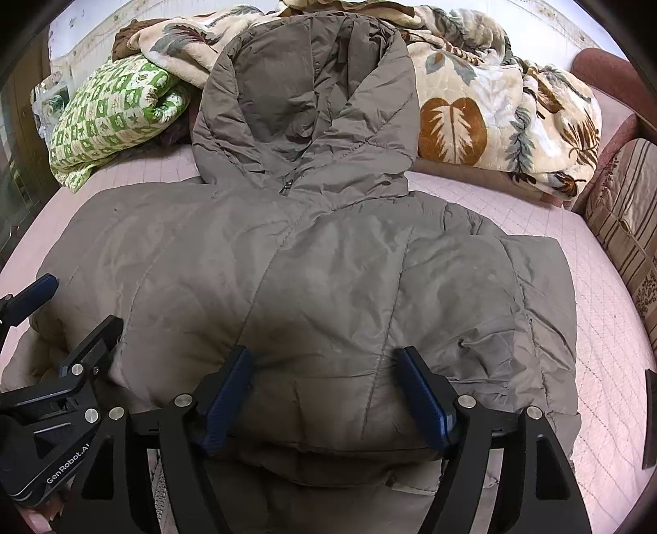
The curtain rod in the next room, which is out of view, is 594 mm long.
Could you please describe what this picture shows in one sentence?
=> A grey puffer jacket with a high collar lies folded on a pale pink quilted surface, with black gripper jaws in front of it and a patterned blanket and cushions behind.
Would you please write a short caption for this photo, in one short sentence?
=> Gripper jaws reach over a folded puffer jacket on a pink quilted cover.
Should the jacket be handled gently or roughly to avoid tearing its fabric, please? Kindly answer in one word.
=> Gently
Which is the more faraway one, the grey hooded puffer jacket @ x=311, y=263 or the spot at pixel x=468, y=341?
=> The grey hooded puffer jacket @ x=311, y=263.
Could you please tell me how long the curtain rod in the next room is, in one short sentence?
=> The curtain rod is 594 mm long.
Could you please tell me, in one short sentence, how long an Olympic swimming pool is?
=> An Olympic swimming pool is 50 metres long.
